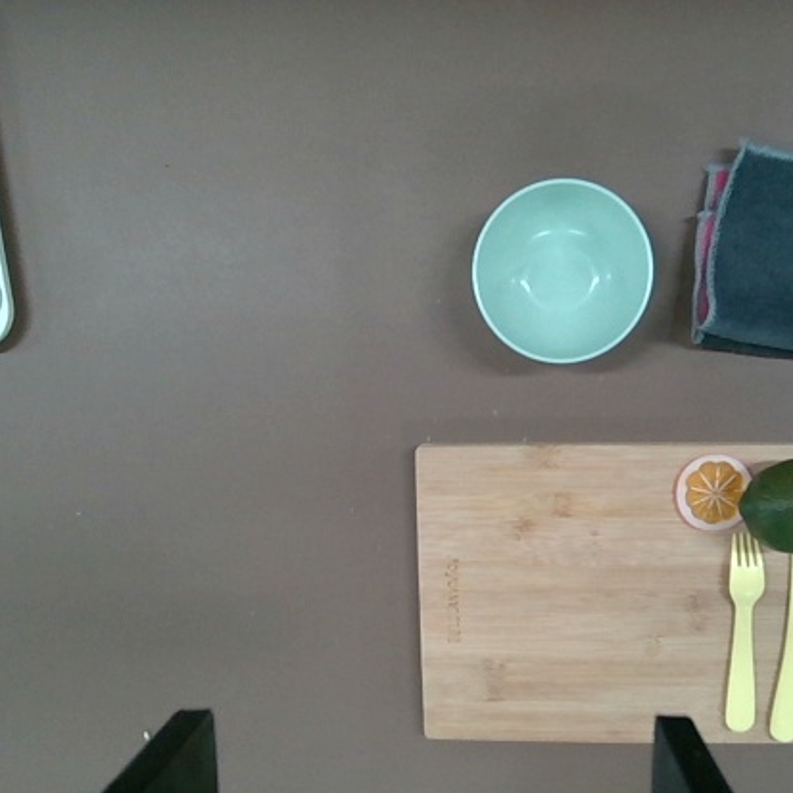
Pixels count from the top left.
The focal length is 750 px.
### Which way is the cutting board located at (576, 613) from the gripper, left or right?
right

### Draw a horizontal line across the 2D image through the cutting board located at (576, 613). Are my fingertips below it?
yes

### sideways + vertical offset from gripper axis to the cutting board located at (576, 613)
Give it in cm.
right: 8.1 centimetres, down: 10.4 centimetres

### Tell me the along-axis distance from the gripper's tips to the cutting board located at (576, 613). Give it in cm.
approximately 40.0 centimetres

